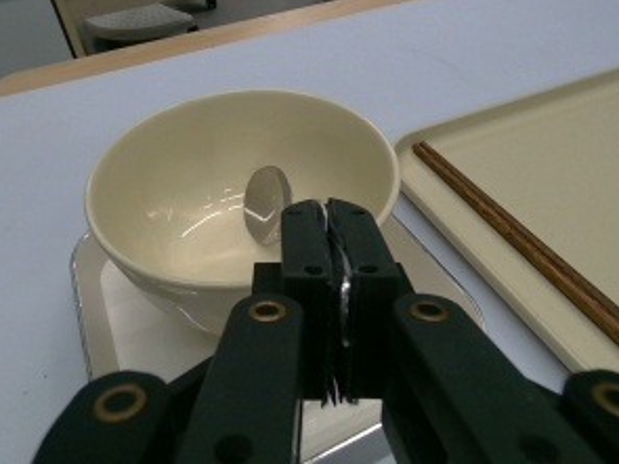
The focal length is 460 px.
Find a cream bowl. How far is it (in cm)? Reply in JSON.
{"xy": [175, 171], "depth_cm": 22.1}
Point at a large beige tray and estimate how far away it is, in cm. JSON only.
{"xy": [590, 154], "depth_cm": 27.5}
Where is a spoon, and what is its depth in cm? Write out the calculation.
Location: (267, 194)
Edge pixels: (267, 166), (267, 244)
Apparent span = 244 - 166 = 78 px
Actual span ≈ 4.1 cm
Distance from the camera = focal length * actual span / apparent span = 460 * 4.1 / 78 = 24.2 cm
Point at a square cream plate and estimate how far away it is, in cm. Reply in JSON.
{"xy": [137, 341], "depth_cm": 20.1}
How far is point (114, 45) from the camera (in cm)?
182.7
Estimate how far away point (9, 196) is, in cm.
28.1
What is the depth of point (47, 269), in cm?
23.6
